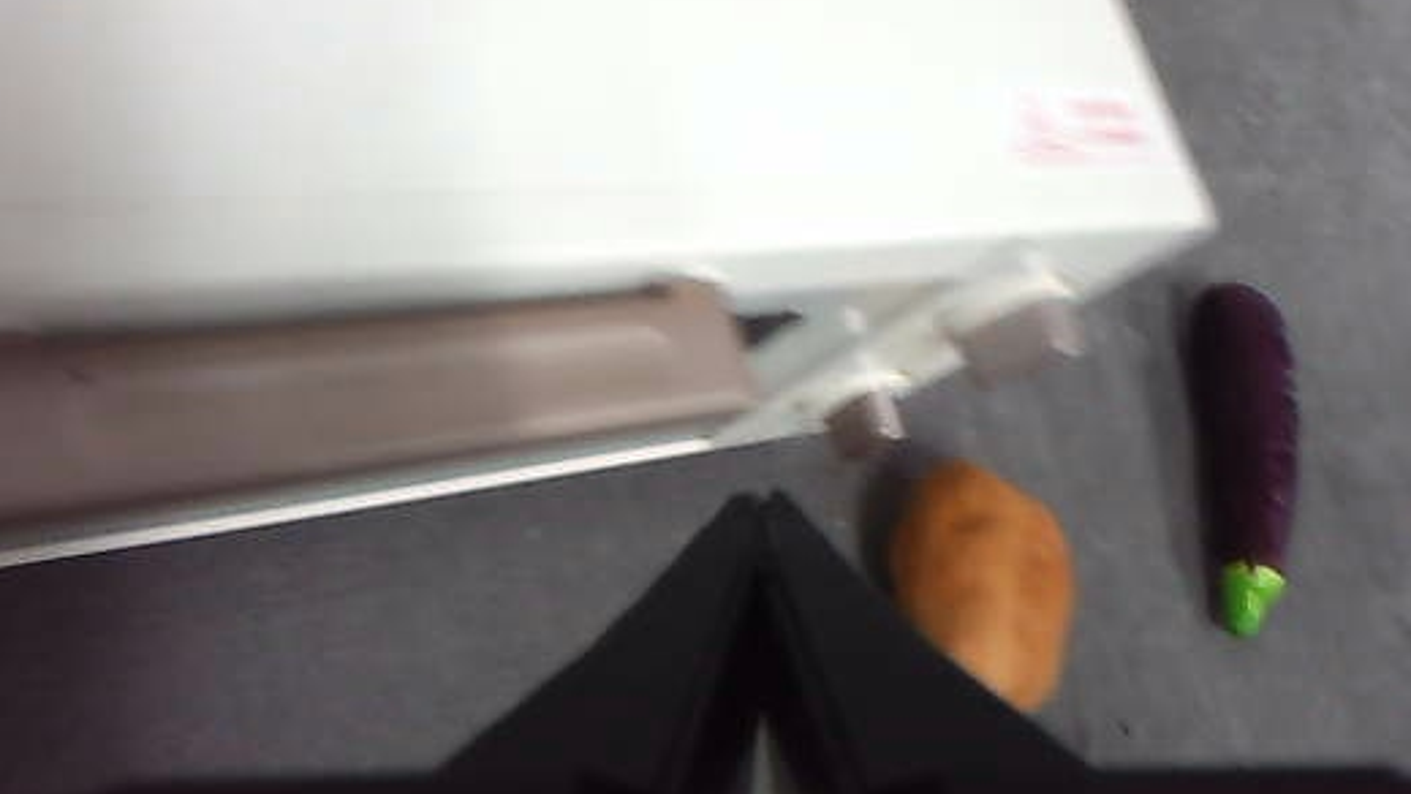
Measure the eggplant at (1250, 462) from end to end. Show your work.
Actual size ≈ 15.9 cm
Edge pixels: (1233, 283), (1265, 615)
Apparent size = sqrt((1265 - 1233)^2 + (615 - 283)^2) = 334 px
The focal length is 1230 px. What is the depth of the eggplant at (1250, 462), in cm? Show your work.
Distance from the camera = focal length * actual size / apparent size = 1230 * 15.9 / 334 = 58.6 cm
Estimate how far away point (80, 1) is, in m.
0.194
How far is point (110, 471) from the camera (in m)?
0.183
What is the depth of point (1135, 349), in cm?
59.2
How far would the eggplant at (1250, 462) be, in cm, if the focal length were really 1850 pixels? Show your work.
Distance from the camera = focal length * actual size / apparent size = 1850 * 15.9 / 334 = 88.1 cm
